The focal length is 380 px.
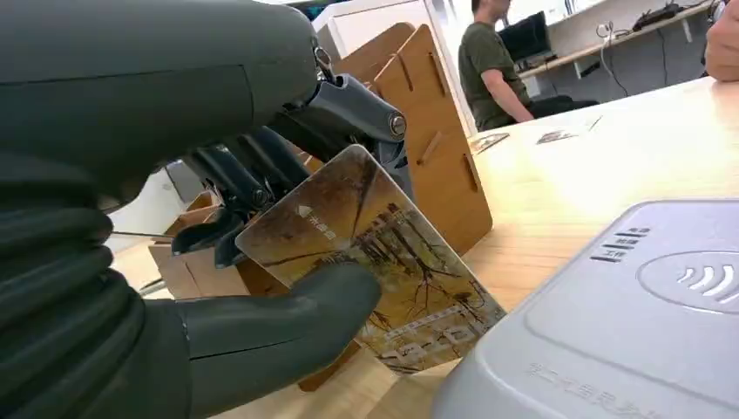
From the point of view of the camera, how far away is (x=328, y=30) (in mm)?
544

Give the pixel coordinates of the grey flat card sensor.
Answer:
(627,324)

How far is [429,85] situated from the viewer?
22.1 cm

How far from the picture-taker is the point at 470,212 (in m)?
0.242

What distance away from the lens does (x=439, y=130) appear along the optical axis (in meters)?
0.226

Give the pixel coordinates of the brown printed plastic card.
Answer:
(375,263)
